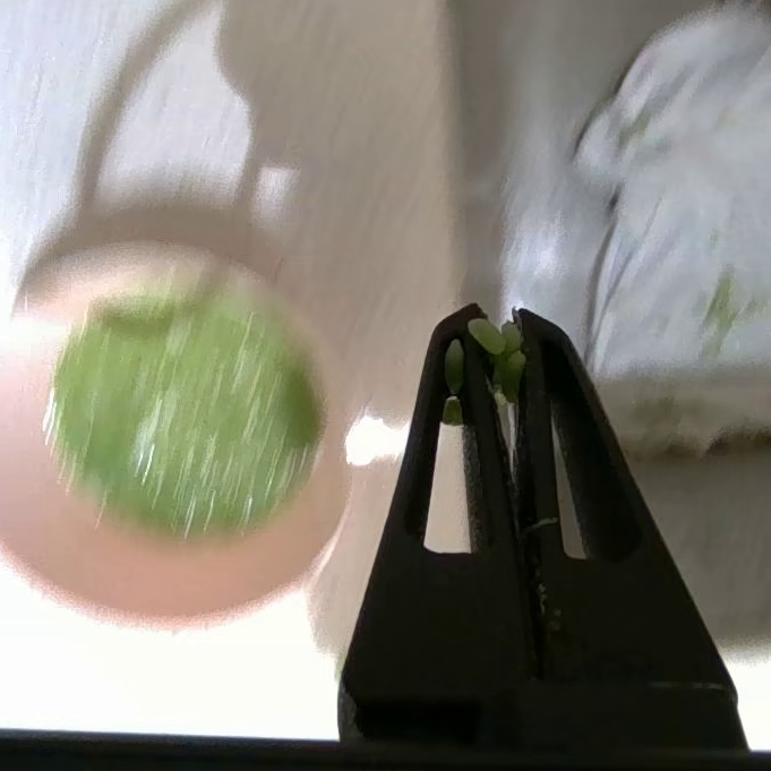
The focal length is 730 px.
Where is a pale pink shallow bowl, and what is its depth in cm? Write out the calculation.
Pixel: (134, 574)
Edges: (139, 246), (161, 622)
Apparent size = sqrt((161 - 139)**2 + (622 - 246)**2) = 377 px
True size ~ 13.4 cm
Distance from the camera = focal length * true size / apparent size = 730 * 13.4 / 377 = 25.9 cm
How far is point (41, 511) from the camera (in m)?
0.254
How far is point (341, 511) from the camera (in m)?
0.275
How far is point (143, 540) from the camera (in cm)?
27.1
